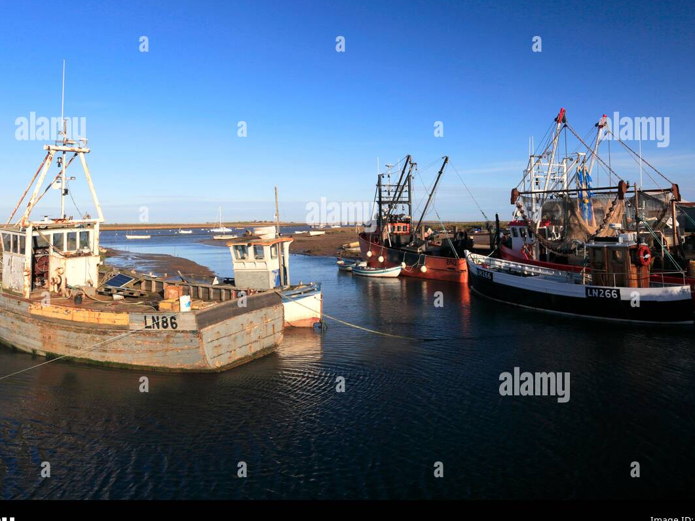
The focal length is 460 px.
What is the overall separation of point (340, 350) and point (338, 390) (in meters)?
5.90

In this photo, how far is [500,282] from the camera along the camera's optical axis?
128 feet

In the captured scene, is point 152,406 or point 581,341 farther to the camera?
point 581,341

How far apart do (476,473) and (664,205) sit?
1442 inches

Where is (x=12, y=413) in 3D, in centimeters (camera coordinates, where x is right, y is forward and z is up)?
(-1229, 1698, -563)

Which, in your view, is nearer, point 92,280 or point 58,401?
point 58,401

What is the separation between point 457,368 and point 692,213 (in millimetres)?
68239

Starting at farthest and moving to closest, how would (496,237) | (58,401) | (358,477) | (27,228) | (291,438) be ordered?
(496,237) > (27,228) > (58,401) > (291,438) > (358,477)

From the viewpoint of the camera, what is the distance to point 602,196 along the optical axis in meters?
42.8

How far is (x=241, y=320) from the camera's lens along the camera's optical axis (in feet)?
71.6

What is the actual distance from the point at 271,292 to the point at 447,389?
33.2 feet

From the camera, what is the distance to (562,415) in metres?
16.7

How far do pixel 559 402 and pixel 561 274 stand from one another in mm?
21865

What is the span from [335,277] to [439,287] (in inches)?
597

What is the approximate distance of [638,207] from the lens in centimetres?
3638

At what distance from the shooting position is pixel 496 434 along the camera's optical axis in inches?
605

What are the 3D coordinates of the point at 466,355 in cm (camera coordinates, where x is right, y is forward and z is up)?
(620, 2442, -498)

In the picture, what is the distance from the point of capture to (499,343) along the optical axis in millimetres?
26744

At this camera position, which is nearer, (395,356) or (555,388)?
(555,388)

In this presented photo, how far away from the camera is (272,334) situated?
2390 cm

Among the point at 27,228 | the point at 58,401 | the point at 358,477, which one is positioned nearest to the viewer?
the point at 358,477

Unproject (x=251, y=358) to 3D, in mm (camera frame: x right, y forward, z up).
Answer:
(-4726, 22764, -4797)

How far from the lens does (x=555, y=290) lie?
3336 centimetres
